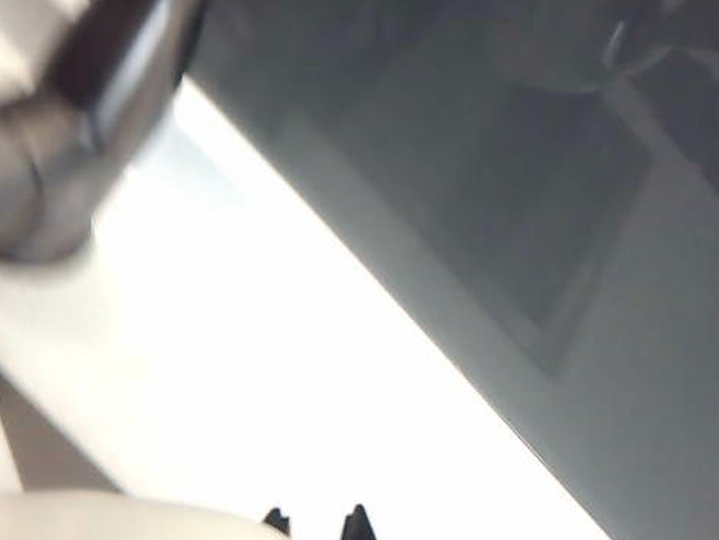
<question>Compared with point (222, 275), is point (701, 364) farther from the camera?</question>
<answer>No.</answer>
<question>What's the distance to point (523, 139) from the camera position? Measure in mm.</question>
<answer>244 mm.</answer>
<question>Please tell me the depth of point (653, 70) as seen from the camera. Measure in mm.</question>
<answer>214 mm.</answer>
